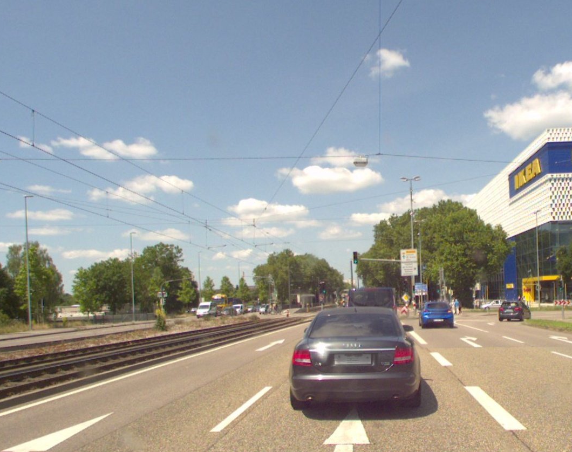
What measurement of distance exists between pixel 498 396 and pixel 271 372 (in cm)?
524

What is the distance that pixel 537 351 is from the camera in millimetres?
13632

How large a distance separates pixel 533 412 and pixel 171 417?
4807 mm

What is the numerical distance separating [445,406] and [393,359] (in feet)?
3.91

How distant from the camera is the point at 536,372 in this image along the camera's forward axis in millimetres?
9613

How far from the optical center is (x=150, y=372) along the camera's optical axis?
12.2 meters

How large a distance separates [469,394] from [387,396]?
2025 mm

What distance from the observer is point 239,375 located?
1093 centimetres

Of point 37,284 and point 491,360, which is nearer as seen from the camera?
point 491,360

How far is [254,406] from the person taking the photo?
7453mm

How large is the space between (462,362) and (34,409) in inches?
338

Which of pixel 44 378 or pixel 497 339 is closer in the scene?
pixel 44 378

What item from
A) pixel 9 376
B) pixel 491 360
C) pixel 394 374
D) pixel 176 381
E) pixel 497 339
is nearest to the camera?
pixel 394 374

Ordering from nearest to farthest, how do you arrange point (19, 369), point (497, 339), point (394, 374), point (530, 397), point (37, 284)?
point (394, 374) → point (530, 397) → point (19, 369) → point (497, 339) → point (37, 284)

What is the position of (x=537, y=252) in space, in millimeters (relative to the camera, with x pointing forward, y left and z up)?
(61296, -31478, -3035)

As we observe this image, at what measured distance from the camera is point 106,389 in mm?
9914

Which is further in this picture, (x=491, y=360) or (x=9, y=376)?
(x=9, y=376)

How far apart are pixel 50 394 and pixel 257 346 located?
9775 mm

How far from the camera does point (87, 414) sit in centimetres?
760

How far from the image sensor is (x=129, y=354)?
18767mm

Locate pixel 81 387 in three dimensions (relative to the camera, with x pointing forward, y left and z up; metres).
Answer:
(10.20, 3.74, -3.01)

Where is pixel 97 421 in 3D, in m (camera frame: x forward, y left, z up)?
(7.20, 2.46, -2.60)

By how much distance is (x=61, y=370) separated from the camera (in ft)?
48.8
